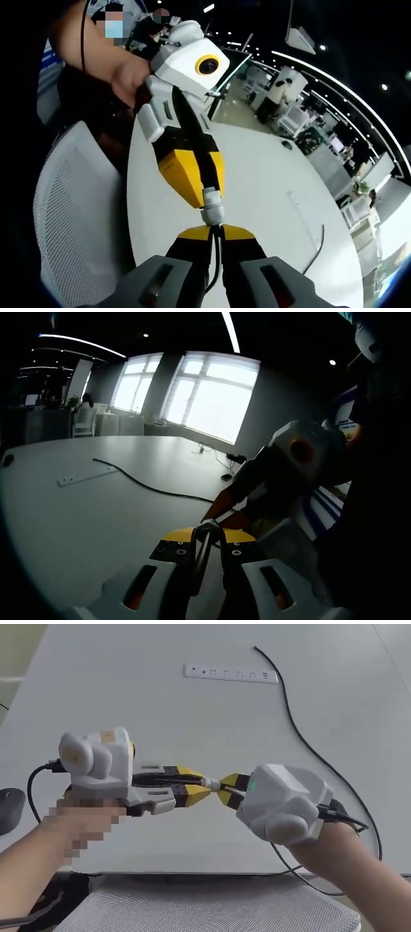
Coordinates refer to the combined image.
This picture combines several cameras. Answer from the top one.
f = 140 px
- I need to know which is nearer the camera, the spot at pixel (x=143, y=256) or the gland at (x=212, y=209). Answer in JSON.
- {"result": "gland at (x=212, y=209)"}
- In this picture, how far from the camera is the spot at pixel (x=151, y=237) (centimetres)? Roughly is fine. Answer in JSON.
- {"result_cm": 23}
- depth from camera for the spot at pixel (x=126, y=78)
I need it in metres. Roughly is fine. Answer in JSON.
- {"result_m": 0.12}
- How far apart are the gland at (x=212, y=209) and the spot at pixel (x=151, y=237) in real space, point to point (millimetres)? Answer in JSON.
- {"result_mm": 209}
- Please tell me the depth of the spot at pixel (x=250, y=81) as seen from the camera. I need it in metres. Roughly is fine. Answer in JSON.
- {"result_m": 3.97}
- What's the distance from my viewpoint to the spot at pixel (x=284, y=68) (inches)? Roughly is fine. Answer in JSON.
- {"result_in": 146}
